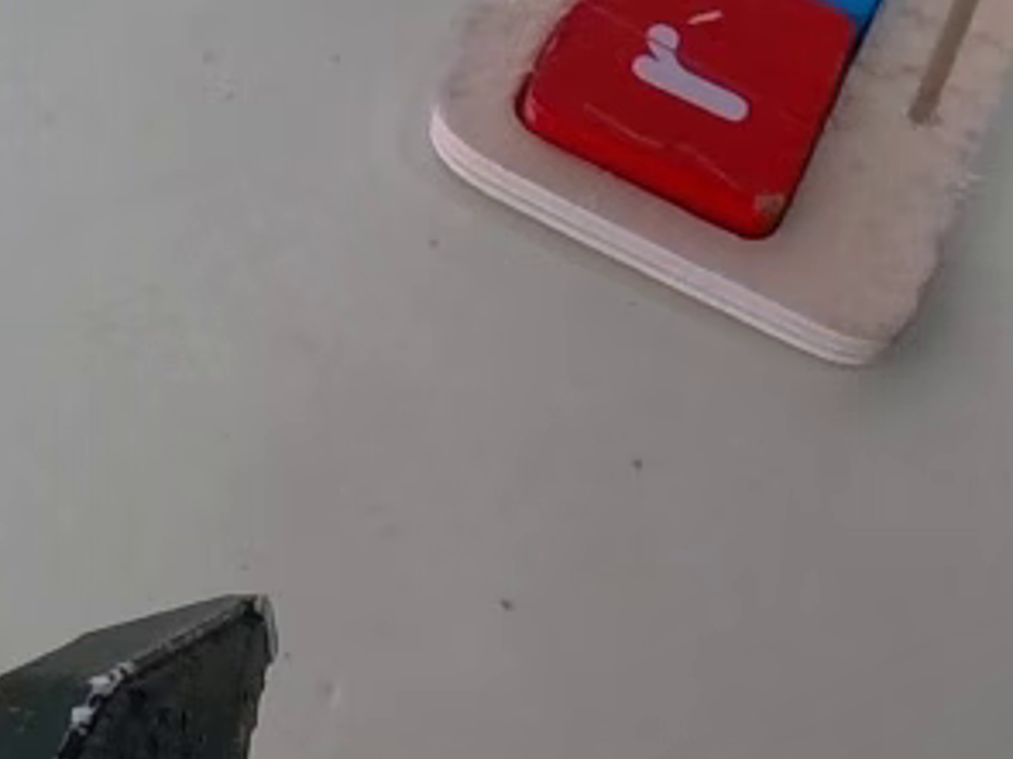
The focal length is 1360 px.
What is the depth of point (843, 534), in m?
0.150
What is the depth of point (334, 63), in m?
0.153
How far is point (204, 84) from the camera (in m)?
0.149
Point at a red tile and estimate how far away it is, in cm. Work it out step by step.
Location: (688, 77)
Edge pixels: (568, 15), (815, 135)
Span in the image = √((815 − 568)² + (135 − 15)²) = 275 px
Real span ≈ 3.2 cm
Depth = focal length × real span ÷ span in the image = 1360 × 3.2 ÷ 275 = 15.8 cm
